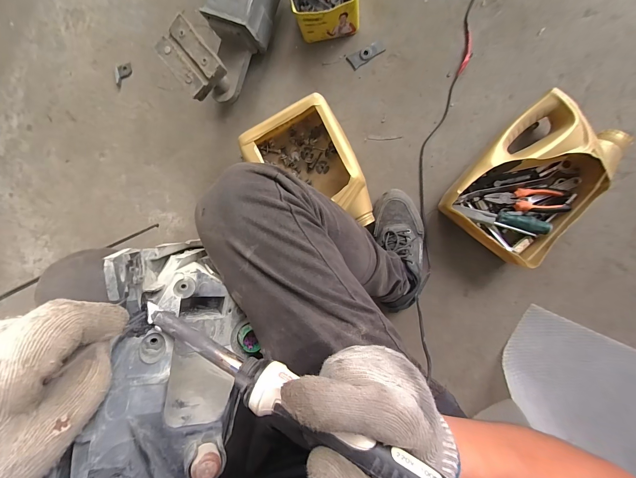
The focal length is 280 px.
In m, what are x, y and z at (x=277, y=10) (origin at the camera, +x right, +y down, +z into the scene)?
(-0.092, -0.519, 0.636)

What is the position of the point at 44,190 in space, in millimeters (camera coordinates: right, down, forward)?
(-800, -141, 817)

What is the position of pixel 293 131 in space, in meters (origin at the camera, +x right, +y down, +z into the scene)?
(-0.058, -0.253, 0.661)

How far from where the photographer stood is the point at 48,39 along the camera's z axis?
755 mm

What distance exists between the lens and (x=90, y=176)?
0.782 meters

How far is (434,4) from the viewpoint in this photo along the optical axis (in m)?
0.594

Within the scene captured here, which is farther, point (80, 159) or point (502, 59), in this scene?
point (80, 159)

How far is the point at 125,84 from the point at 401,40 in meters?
0.694

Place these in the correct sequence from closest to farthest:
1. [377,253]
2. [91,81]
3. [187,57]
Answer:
[377,253] < [187,57] < [91,81]

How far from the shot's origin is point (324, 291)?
0.897 feet

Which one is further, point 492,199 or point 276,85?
point 276,85

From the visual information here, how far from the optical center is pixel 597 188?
0.536 meters

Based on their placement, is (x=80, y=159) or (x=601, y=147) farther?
(x=80, y=159)

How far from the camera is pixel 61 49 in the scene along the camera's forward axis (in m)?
0.755

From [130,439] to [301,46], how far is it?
74.2 cm

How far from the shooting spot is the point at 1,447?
0.120 metres

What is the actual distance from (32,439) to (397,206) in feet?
1.907

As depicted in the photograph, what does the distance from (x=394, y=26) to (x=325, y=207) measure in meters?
0.532

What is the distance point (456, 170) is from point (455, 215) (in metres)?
0.112

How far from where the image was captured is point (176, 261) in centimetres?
27.2

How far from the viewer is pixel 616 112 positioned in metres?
0.568

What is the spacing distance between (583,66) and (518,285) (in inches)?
18.26

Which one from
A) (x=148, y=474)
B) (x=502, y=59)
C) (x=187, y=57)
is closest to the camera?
(x=148, y=474)
